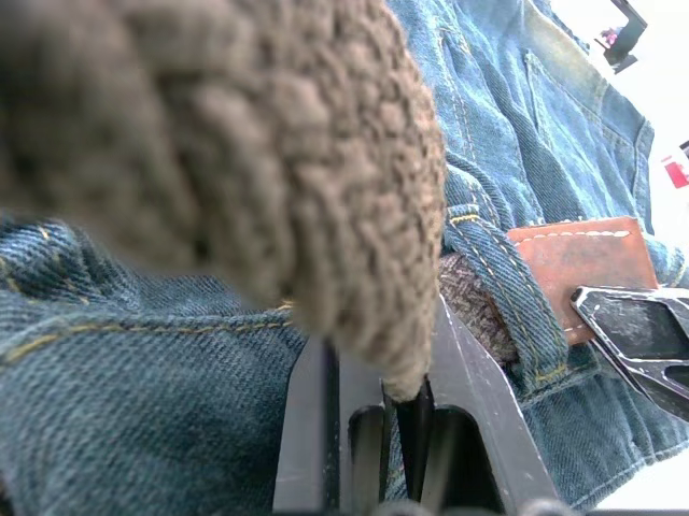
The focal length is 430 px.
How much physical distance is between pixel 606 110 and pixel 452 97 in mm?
230

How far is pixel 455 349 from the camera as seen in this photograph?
0.232ft

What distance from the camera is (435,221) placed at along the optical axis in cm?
6.0

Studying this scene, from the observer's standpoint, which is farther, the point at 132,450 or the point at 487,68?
the point at 487,68

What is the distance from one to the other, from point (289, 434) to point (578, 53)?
363 millimetres

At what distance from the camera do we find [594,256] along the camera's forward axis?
0.144 m

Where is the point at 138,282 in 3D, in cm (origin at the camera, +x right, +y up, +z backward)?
(-4.0, -0.5, -8.3)

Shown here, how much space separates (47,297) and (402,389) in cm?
6.2

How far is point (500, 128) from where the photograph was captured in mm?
181

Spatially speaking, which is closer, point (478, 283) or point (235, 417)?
point (235, 417)

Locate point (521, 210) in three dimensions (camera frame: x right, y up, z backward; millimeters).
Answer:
(69, 18, -162)

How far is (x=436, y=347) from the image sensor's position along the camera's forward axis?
0.230 feet

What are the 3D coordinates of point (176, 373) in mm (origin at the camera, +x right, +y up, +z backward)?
(-30, -21, -76)

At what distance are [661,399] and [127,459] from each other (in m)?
0.133

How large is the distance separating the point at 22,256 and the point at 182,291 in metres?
0.027

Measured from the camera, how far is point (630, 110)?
1.124ft

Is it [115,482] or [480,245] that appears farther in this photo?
[480,245]

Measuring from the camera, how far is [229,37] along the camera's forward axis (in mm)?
41

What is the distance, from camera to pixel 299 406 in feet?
0.207

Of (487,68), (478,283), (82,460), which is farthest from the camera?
(487,68)

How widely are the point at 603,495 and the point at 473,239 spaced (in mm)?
86

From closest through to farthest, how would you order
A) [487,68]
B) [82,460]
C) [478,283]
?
[82,460]
[478,283]
[487,68]

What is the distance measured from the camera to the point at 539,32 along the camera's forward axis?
0.291m
